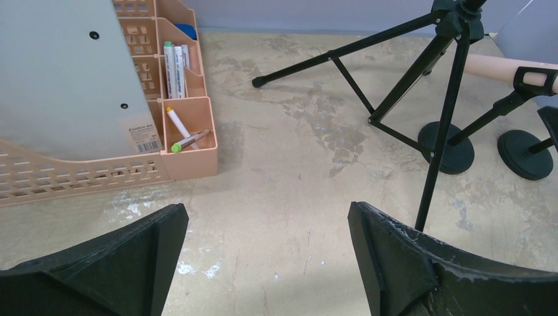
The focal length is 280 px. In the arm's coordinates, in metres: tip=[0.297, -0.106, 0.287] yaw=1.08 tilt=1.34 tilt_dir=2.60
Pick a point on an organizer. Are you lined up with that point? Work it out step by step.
Organizer: at (39, 178)
Where the gripper would land, going straight down: (239, 274)
Gap right in the picture: about -0.245 m
Gap up in the picture: about 0.093 m
Picture right, in the arm's axes = (cos(yaw), sin(yaw)) = (cos(1.08), sin(1.08)) = (0.471, 0.882)
Picture up, in the arm's axes = (-sin(yaw), cos(yaw)) = (-0.882, 0.471)
Move = gap right * picture right + gap up * picture up = -0.245 * (0.471, 0.882) + 0.093 * (-0.882, 0.471) = (-0.197, -0.172) m
New position = tip + move = (0.297, -0.106) + (-0.197, -0.172) = (0.100, -0.278) m
Distance to move = sqrt((-0.197)^2 + (-0.172)^2) = 0.262 m
Lined up (within 0.02 m)? 0.262 >= 0.02, so no
